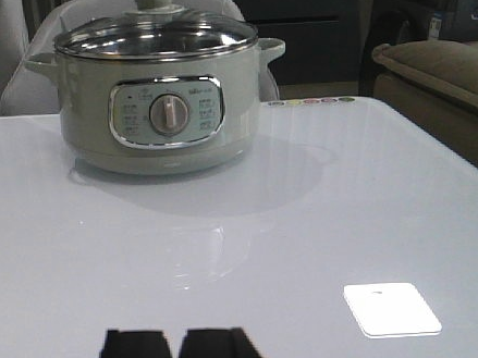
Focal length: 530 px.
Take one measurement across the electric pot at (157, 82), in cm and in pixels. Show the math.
Actual size ≈ 25.9 cm
Opposite edges: (57, 35), (253, 136)
Size in the image = √((253 − 57)² + (136 − 35)²) = 220 px
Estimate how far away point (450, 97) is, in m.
1.326
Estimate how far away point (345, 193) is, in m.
0.573
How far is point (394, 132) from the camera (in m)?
0.728
